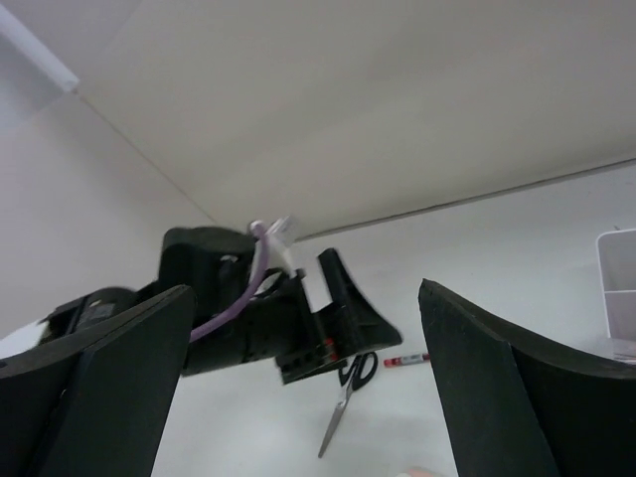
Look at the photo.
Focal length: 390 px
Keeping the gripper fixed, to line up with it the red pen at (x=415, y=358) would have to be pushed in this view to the left.
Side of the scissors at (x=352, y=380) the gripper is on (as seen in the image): left
